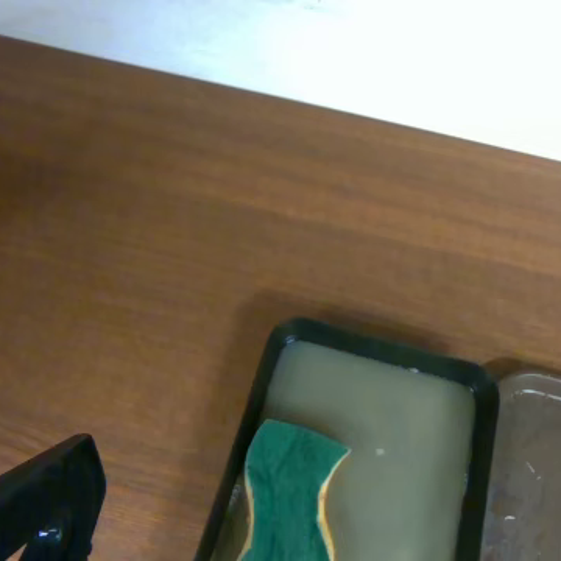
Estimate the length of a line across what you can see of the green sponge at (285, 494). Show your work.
True size ≈ 5.8 cm
Edges: (246, 488), (325, 500)
Size in pixels = √((325 − 246)² + (500 − 488)²) = 80 px
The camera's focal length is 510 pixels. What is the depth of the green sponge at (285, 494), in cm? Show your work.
Distance = focal length × true size / size in pixels = 510 × 5.8 / 80 = 37.0 cm
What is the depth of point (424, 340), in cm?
45.6
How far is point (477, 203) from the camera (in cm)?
53.3
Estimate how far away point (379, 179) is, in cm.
53.5
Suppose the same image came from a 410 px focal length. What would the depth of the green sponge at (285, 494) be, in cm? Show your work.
Distance = focal length × true size / size in pixels = 410 × 5.8 / 80 = 29.7 cm
